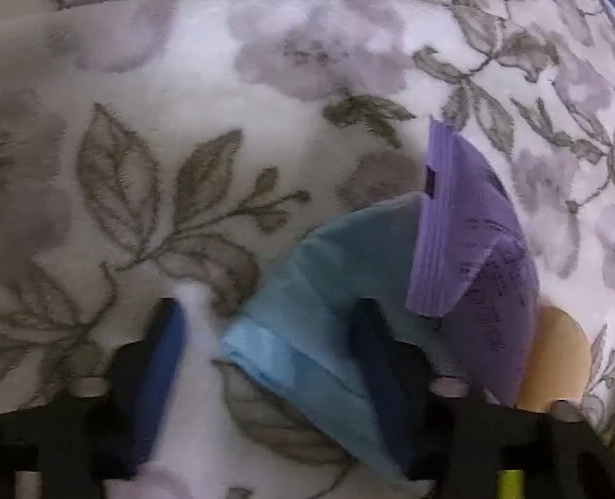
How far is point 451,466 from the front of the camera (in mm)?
60

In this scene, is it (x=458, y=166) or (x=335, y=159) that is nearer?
(x=458, y=166)

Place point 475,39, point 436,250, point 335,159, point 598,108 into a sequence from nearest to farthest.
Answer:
point 436,250
point 335,159
point 475,39
point 598,108

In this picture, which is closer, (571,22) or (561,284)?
(561,284)

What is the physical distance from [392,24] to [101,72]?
11.8 centimetres

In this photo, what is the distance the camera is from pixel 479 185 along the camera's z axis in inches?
4.31

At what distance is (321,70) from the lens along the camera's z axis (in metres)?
0.151

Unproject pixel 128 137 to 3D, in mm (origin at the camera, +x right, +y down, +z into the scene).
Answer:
(-59, -36, 125)

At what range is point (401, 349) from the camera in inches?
3.71

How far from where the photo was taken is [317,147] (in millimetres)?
146

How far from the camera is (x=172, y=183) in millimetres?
128

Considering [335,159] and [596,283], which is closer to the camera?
[335,159]

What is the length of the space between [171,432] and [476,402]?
0.091 metres

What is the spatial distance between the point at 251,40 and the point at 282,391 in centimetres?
12.1

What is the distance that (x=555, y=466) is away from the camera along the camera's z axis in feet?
0.193

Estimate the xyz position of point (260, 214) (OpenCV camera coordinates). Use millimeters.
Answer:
(-15, -11, 137)

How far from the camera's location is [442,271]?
0.328 ft

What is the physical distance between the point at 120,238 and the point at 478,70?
17.5 cm

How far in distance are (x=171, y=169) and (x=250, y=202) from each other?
28 millimetres

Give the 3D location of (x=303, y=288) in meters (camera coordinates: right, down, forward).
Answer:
(-0.001, 0.011, 0.117)

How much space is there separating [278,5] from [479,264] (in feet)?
0.373

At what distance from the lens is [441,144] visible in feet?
0.369

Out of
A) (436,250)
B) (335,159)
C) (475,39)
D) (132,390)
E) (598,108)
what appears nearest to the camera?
(132,390)
